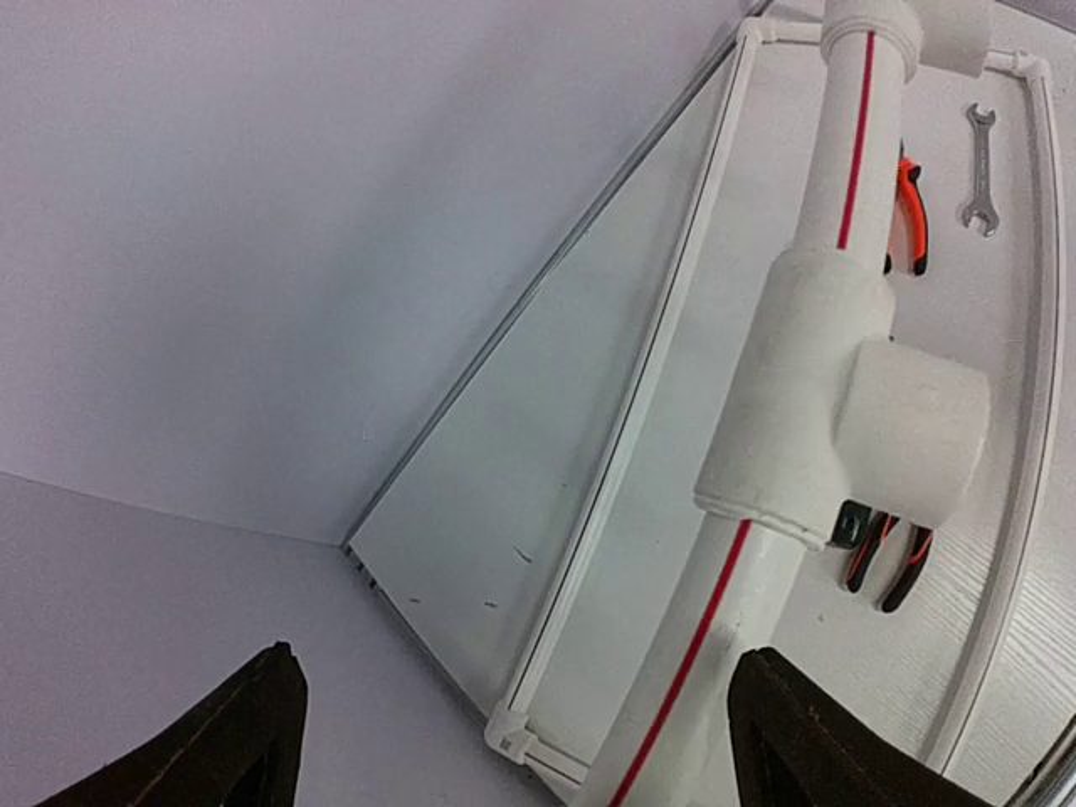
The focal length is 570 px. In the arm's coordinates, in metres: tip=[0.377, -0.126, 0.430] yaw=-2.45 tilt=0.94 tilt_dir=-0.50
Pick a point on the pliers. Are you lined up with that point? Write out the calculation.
Pliers: at (858, 572)
Where the gripper would land if lowered vertically: (744, 628)
Offset right in the picture ≈ 0.103 m
Offset up in the picture ≈ 0.035 m
Picture right, in the arm's axes = (cos(yaw), sin(yaw)) = (cos(-2.45), sin(-2.45)) = (-0.770, -0.638)
Picture up, in the arm's axes = (-sin(yaw), cos(yaw)) = (0.638, -0.770)
Move = offset right × picture right + offset up × picture up = 0.103 × (-0.770, -0.638) + 0.035 × (0.638, -0.770) = (-0.057, -0.093) m
New position = tip + move = (0.377, -0.126) + (-0.057, -0.093) = (0.320, -0.219) m
Length of the move = √((-0.057)² + (-0.093)²) = 0.109 m
Lined up (within 0.02 m)? 0.109 ≥ 0.02, so no
